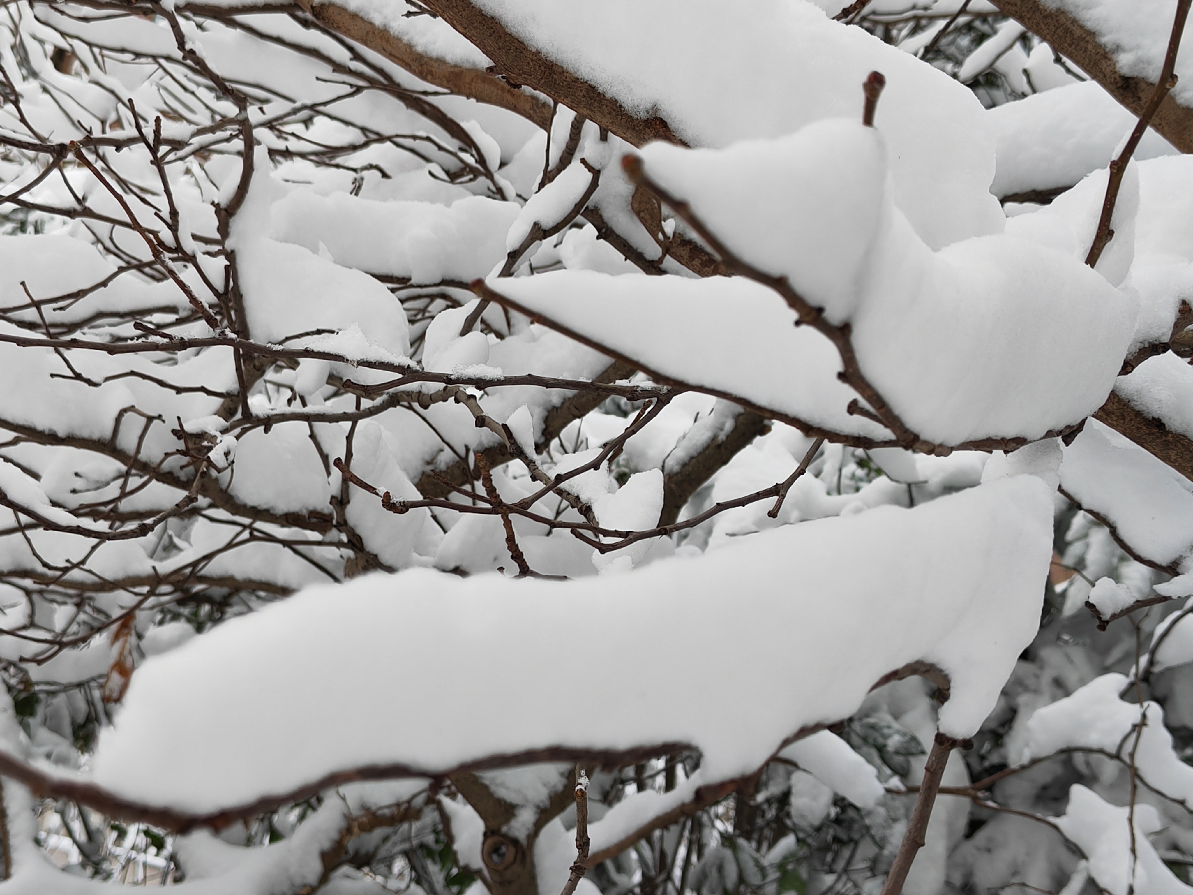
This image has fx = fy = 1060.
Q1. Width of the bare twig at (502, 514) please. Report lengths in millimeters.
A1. 5 millimeters

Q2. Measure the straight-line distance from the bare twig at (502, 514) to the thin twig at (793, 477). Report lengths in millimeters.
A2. 162 millimeters

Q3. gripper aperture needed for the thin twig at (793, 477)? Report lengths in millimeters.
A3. 4 millimeters

